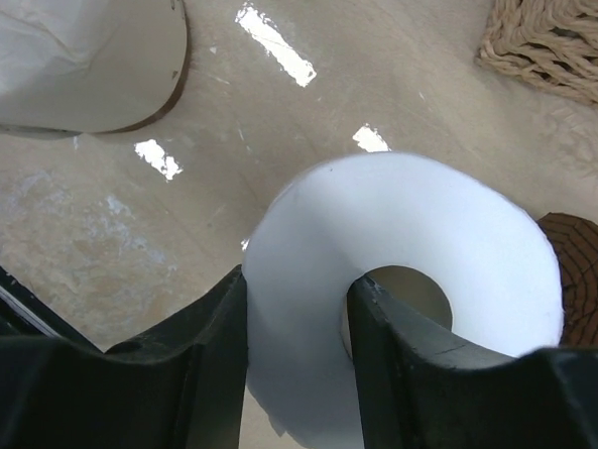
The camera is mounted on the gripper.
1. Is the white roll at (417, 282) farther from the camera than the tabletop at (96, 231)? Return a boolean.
False
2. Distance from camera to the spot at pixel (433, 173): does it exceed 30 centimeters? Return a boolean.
False
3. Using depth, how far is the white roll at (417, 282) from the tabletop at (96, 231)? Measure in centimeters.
About 19.8 centimeters
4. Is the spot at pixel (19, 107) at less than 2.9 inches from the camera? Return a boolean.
False
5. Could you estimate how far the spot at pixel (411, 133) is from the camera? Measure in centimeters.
About 22.9 centimeters
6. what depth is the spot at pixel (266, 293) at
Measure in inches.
About 4.9 inches
